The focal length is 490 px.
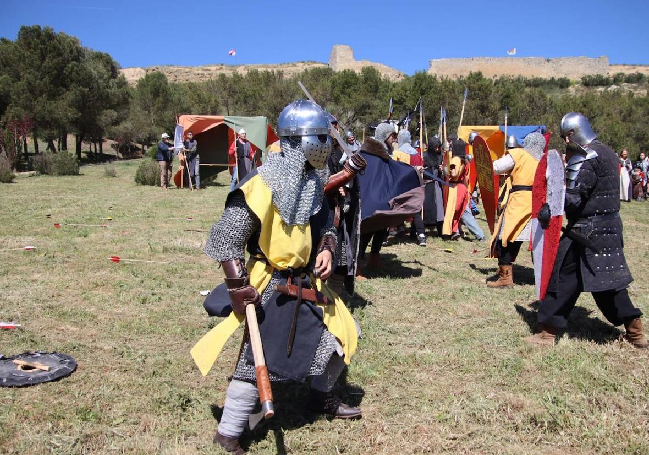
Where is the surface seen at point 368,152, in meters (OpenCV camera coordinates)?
(0.48, -0.81, 5.39)

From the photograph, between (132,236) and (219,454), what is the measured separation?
18.7 feet

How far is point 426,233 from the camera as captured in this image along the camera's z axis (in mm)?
9137

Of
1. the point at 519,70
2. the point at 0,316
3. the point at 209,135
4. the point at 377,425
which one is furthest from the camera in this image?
the point at 519,70

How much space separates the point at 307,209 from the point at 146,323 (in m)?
2.50

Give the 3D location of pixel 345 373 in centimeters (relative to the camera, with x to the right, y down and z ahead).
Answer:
(15, 103, 349)

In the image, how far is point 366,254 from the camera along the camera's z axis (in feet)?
23.9

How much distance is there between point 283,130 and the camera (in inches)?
97.3

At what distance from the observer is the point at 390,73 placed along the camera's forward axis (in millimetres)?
63396

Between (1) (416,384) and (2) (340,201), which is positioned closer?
(1) (416,384)

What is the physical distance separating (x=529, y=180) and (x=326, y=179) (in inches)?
130

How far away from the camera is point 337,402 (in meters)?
2.94

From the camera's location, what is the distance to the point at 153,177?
1514 centimetres

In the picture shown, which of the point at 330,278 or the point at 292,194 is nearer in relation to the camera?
the point at 292,194

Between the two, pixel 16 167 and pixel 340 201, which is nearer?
pixel 340 201

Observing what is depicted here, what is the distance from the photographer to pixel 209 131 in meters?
17.1

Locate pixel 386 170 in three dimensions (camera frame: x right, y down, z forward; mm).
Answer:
(709, -653, 5670)

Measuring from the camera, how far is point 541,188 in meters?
3.98

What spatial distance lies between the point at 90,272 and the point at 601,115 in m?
29.4

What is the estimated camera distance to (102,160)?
28039mm

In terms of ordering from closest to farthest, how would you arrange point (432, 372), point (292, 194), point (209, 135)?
point (292, 194)
point (432, 372)
point (209, 135)

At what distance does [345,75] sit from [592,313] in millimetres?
29611

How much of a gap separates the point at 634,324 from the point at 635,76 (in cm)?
6180
